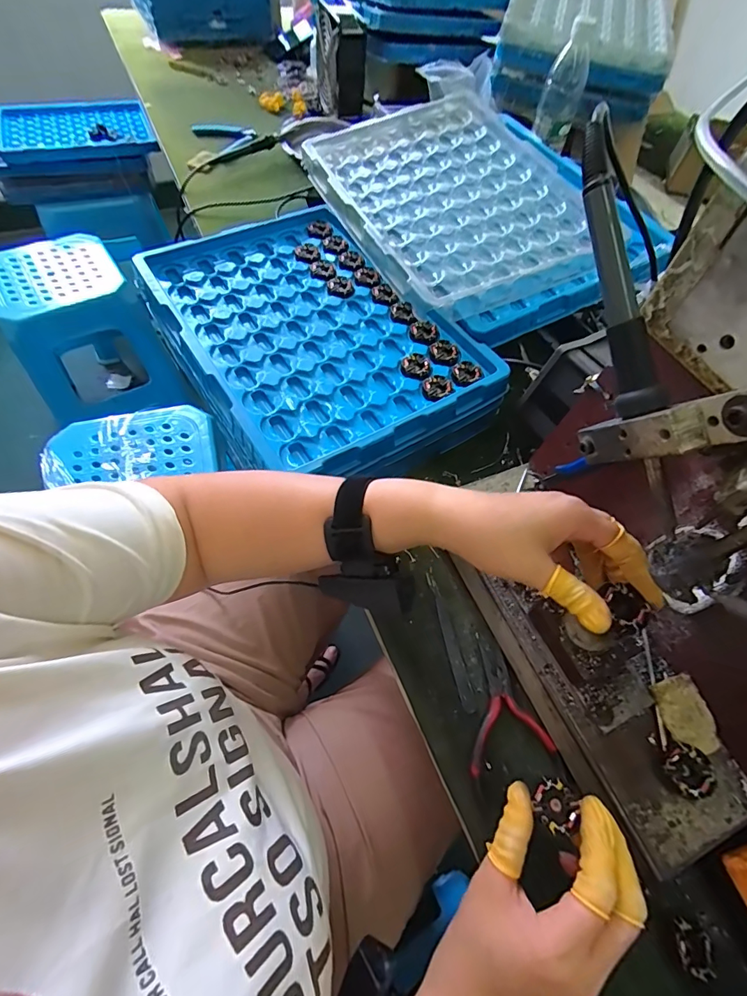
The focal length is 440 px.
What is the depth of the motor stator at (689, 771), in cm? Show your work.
Edge pixels: (689, 745), (689, 799)
True size across the line of sight ≈ 3.6 cm
Size in pixels = 799 - 745 = 54 px
Distance = focal length × true size / size in pixels = 440 × 3.6 / 54 = 29.3 cm
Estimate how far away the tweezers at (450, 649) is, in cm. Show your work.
Edge pixels: (429, 570), (473, 714)
True size across the line of sight ≈ 12.9 cm
Size in pixels = √((473 - 429)² + (714 - 570)²) = 151 px
Distance = focal length × true size / size in pixels = 440 × 12.9 / 151 = 37.6 cm
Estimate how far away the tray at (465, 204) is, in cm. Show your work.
Edge pixels: (356, 242), (555, 165)
True size across the line of sight ≈ 27.2 cm
Size in pixels = √((555 - 356)² + (242 - 165)²) = 213 px
Distance = focal length × true size / size in pixels = 440 × 27.2 / 213 = 56.2 cm
